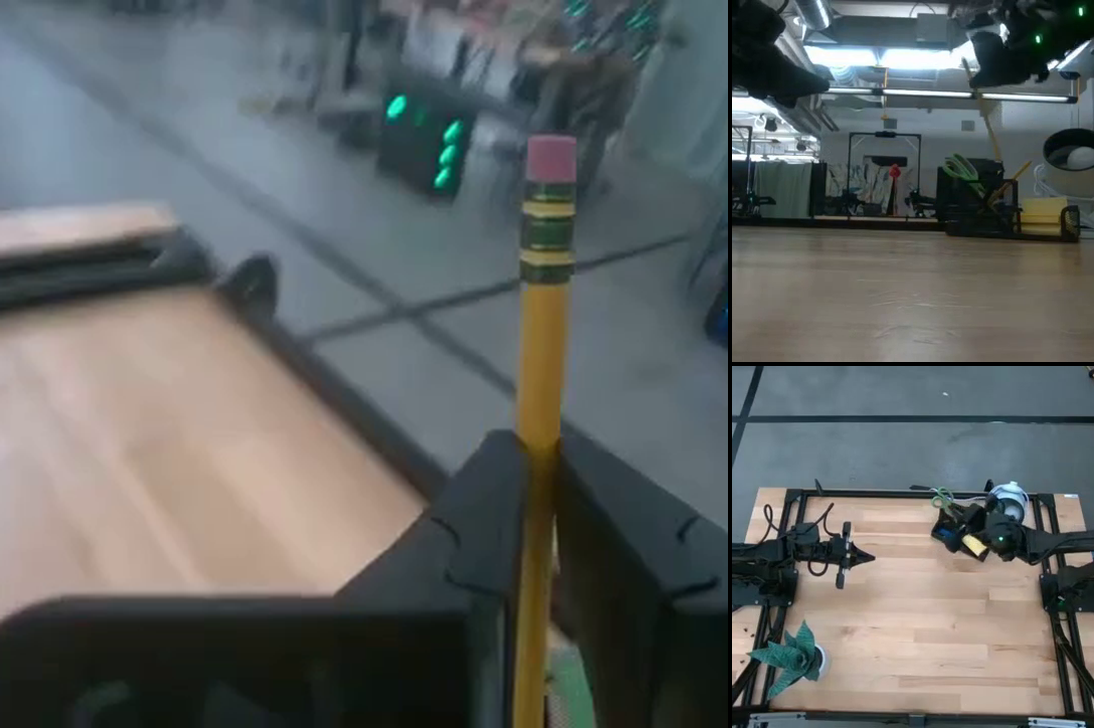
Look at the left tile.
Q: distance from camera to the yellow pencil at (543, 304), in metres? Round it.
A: Approximately 0.09 m.
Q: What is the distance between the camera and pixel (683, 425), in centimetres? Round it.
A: Approximately 202 cm.
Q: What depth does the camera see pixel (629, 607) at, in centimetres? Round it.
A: Approximately 6 cm.
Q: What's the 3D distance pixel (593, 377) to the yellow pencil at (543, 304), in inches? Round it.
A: Approximately 87 in.
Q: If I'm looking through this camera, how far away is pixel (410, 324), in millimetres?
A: Approximately 2262 mm.
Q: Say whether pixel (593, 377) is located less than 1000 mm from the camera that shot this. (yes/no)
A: No.
